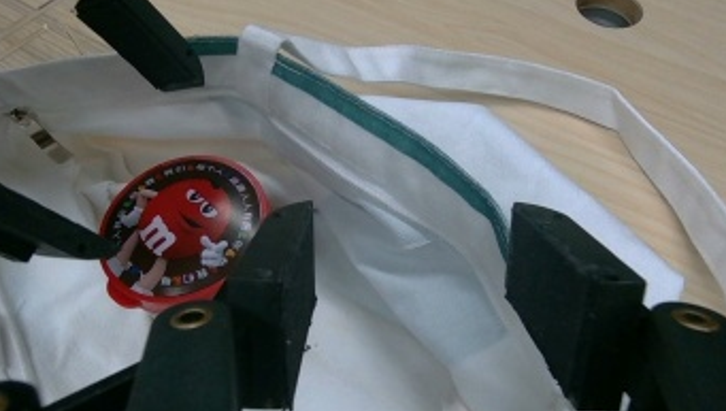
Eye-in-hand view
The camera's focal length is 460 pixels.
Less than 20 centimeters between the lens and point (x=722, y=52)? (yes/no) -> No.
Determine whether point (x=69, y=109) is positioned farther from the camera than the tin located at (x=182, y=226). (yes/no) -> Yes.
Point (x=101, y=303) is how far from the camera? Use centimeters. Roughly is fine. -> 22 centimeters.
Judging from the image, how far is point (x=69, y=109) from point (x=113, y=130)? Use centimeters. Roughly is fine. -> 2 centimeters.
